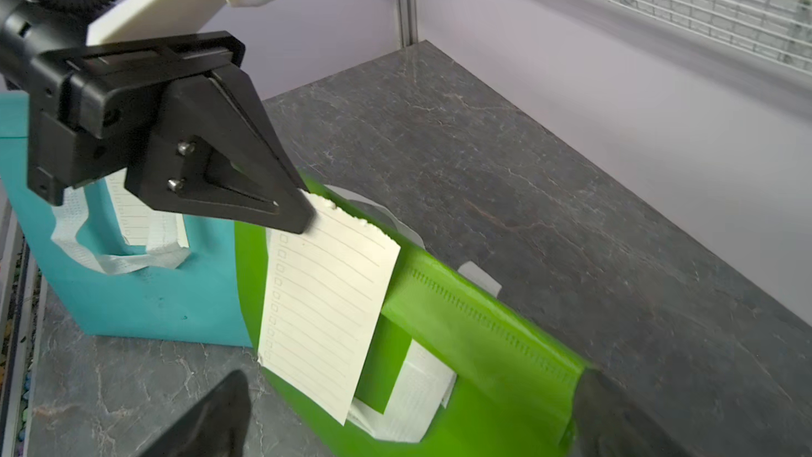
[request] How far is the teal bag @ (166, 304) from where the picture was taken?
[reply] 36.8 centimeters
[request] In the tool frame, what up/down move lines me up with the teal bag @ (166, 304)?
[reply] down 17.6 centimeters
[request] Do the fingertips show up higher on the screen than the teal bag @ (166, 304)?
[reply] no
